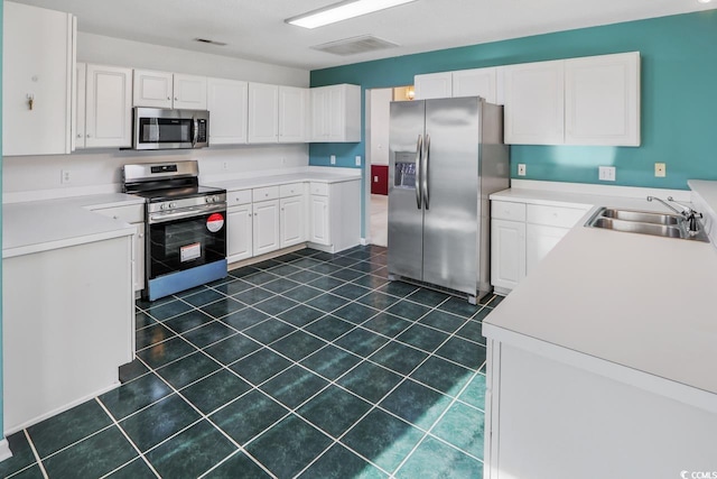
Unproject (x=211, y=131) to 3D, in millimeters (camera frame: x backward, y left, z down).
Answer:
(-4582, 1555, -1135)

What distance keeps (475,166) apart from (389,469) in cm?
258

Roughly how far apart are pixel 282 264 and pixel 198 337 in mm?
1974

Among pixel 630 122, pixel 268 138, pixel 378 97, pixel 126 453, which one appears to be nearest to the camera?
pixel 126 453

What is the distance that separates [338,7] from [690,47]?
2.70m

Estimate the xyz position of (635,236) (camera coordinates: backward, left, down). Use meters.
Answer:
(-2.21, -1.41, -0.02)

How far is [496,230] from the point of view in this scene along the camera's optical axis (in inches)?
154

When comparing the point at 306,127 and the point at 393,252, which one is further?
the point at 306,127

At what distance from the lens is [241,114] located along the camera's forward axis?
485 cm

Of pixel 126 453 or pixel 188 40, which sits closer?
pixel 126 453

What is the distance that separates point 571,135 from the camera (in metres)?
3.63

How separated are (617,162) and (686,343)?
3130 millimetres

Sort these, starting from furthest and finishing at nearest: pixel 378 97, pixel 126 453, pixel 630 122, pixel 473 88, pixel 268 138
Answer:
pixel 378 97
pixel 268 138
pixel 473 88
pixel 630 122
pixel 126 453

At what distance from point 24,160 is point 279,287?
238 cm

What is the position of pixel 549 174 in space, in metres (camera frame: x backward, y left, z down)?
(-4.08, -1.80, -0.61)

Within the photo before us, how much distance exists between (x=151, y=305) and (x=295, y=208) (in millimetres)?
2096

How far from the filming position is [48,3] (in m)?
3.19

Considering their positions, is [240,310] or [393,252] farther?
[393,252]

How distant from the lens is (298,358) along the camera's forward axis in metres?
2.88

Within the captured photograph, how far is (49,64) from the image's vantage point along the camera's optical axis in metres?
2.29

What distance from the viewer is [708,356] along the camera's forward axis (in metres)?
1.00

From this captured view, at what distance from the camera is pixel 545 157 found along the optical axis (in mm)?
4086

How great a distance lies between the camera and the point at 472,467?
1.90m
